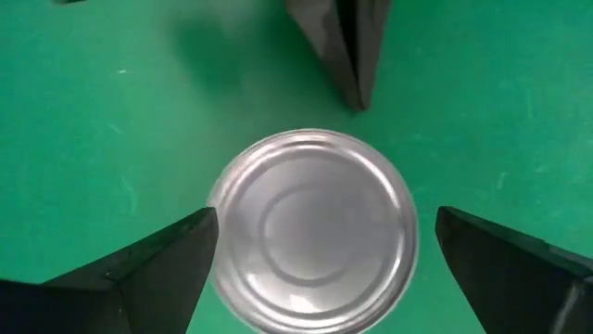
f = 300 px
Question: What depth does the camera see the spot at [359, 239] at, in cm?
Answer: 13.0cm

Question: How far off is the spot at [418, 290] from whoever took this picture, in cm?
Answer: 16.0cm

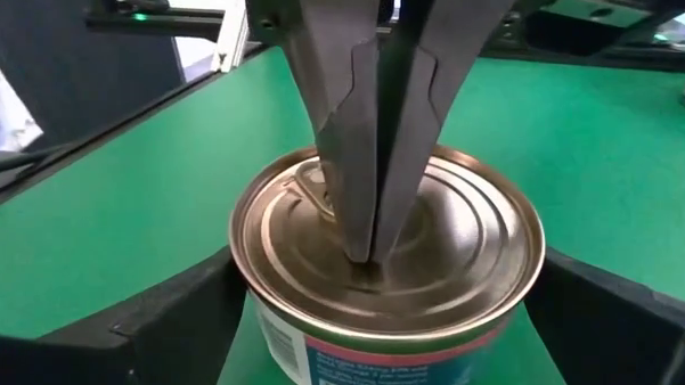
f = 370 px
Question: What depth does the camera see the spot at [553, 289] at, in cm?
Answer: 8.8cm

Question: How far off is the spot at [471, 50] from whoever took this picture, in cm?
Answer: 8.1cm

